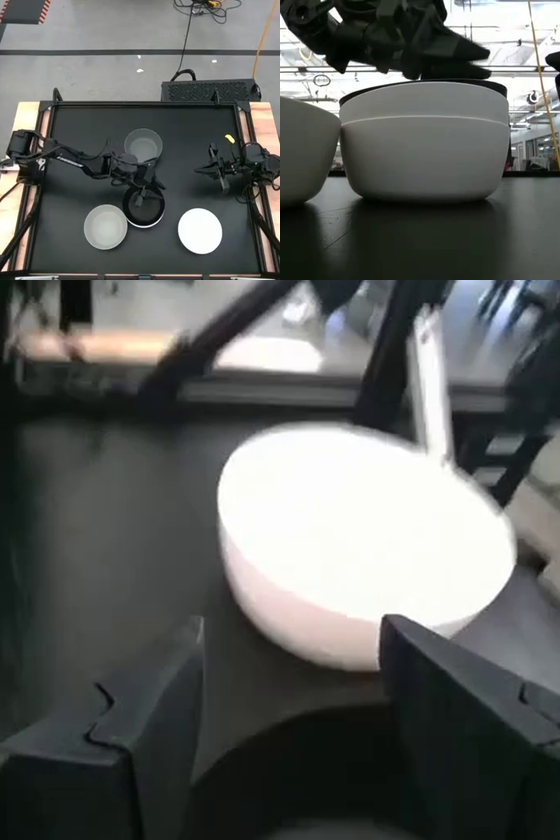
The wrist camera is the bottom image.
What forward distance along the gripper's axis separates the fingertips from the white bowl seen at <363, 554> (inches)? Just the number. 9.1
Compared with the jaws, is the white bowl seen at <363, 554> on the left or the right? right
